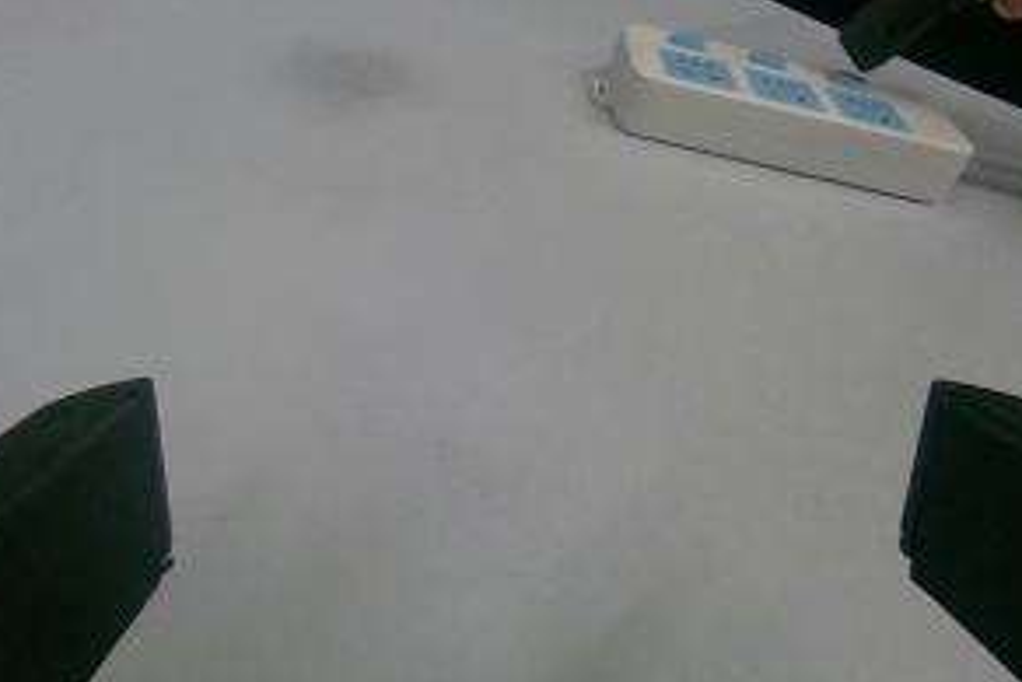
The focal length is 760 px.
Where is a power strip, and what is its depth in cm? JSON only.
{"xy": [705, 96], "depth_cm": 33.6}
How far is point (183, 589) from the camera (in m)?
0.157
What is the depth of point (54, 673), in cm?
6.5
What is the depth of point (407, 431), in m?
0.199
